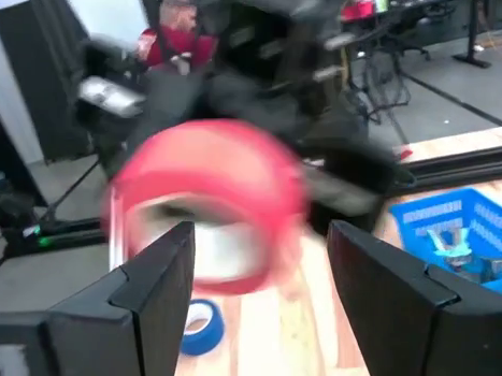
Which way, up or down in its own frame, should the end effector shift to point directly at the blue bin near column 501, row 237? Down
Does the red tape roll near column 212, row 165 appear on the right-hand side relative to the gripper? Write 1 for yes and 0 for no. 0
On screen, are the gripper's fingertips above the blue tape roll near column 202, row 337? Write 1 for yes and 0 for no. 1
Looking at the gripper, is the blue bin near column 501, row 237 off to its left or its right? Right
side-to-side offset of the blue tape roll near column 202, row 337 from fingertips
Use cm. Left 4.5 centimetres
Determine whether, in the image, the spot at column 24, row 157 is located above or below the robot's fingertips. Above
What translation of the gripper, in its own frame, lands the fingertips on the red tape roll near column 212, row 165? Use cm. Left 1.8 centimetres, up 2.1 centimetres, forward 1.1 centimetres
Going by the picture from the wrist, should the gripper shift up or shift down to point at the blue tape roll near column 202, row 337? Down
